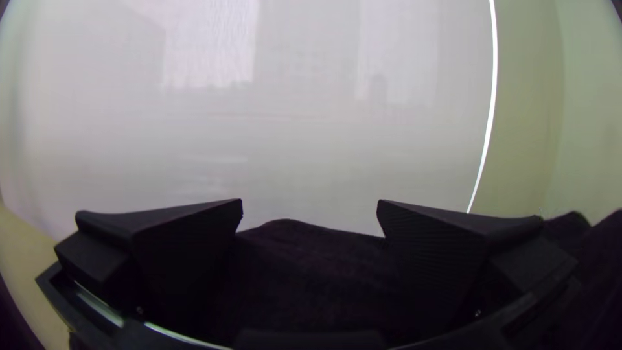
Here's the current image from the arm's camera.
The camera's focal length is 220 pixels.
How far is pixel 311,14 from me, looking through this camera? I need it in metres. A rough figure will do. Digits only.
0.30
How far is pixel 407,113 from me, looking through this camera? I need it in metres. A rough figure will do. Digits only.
0.38
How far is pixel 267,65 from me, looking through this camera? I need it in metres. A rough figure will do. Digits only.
0.31
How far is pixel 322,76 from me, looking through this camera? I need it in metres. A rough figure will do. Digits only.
0.33
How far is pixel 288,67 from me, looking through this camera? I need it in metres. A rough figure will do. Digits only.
0.32
